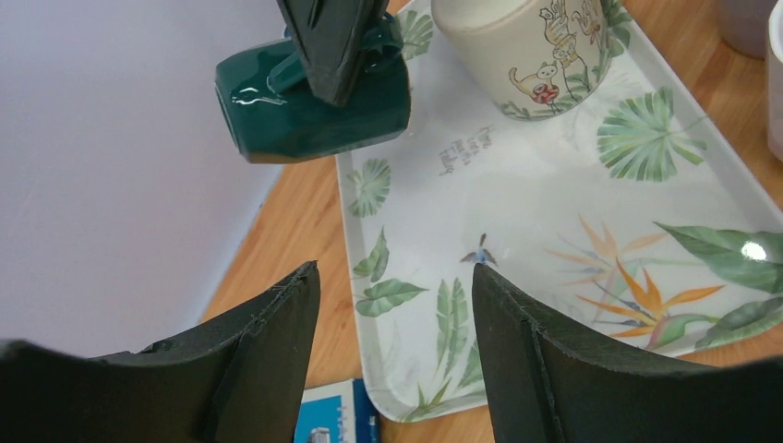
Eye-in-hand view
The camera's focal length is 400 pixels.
How far does the leaf-print tray at pixel 605,200 sit from the gripper fingertips?
A: 0.105 meters B: 0.202 meters C: 0.029 meters D: 0.055 meters
B
How far apart are the fingertips and the mug at pixel 531,43?
A: 0.411 meters B: 0.196 meters
B
